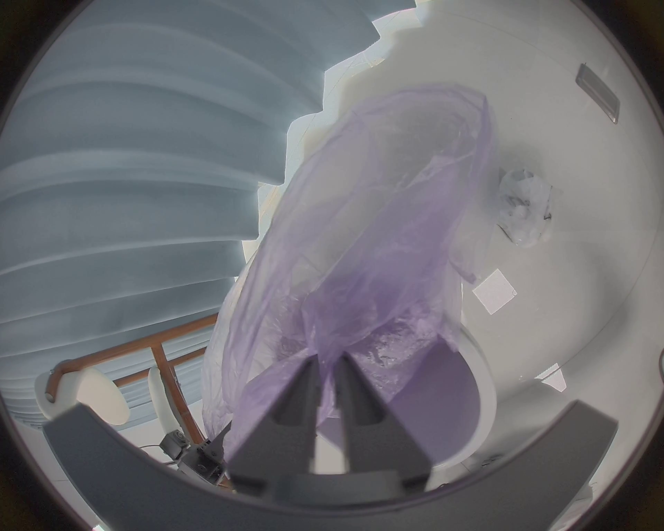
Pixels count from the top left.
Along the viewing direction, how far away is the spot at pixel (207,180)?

36.3 cm

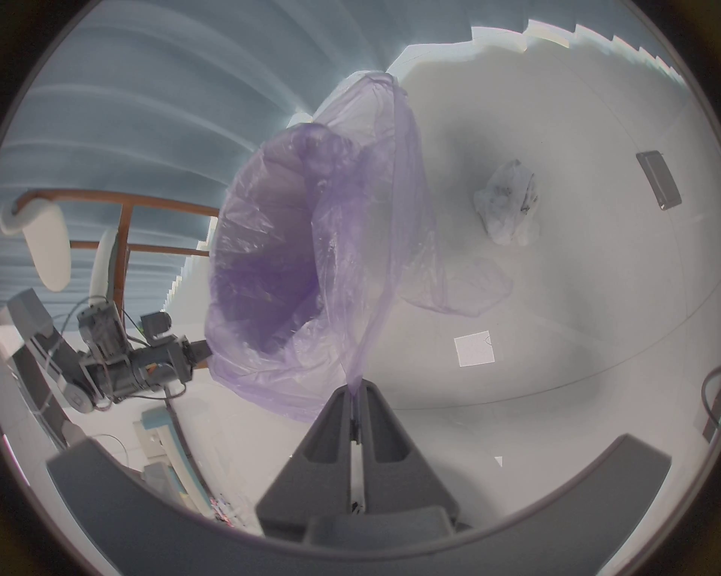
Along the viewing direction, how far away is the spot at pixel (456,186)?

28.0 cm

